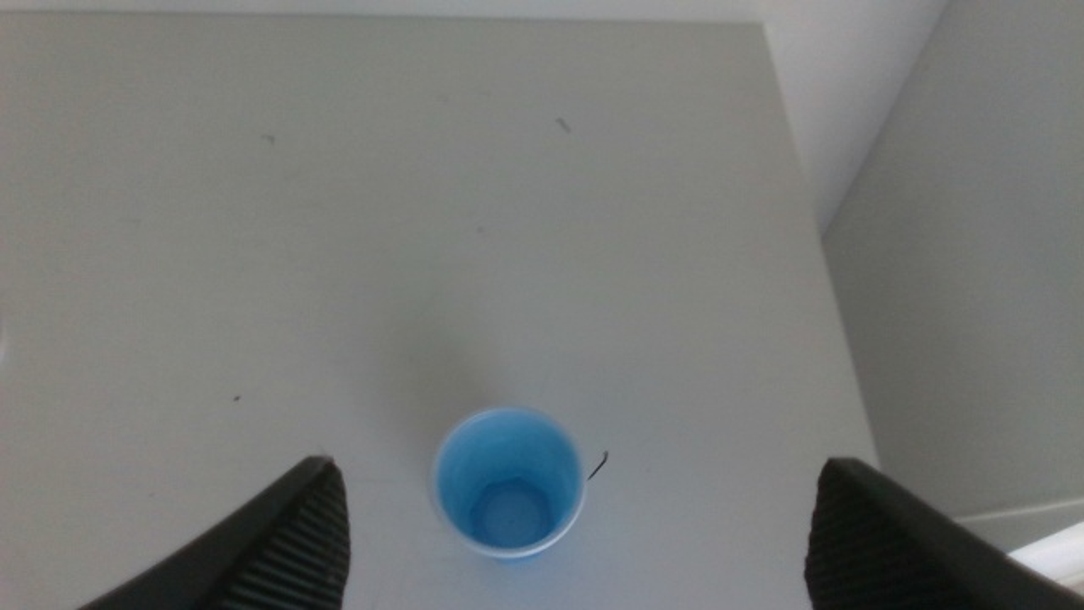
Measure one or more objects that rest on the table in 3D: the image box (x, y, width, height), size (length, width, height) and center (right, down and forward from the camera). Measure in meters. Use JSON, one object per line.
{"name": "blue plastic cup", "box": [432, 407, 154, 152], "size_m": [0.066, 0.058, 0.076], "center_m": [-0.015, 0.094, 0.383]}

